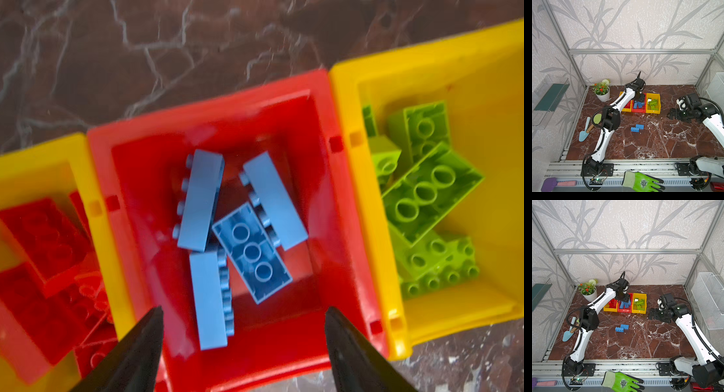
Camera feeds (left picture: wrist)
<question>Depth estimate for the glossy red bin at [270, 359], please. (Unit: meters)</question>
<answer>~0.156 meters</answer>
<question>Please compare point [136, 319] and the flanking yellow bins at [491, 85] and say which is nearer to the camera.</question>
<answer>point [136, 319]</answer>
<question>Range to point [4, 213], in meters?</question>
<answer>~0.135 meters</answer>
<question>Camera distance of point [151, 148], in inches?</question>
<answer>~4.7 inches</answer>
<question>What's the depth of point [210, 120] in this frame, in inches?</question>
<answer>~4.1 inches</answer>
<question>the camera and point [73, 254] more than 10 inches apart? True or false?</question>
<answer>false</answer>
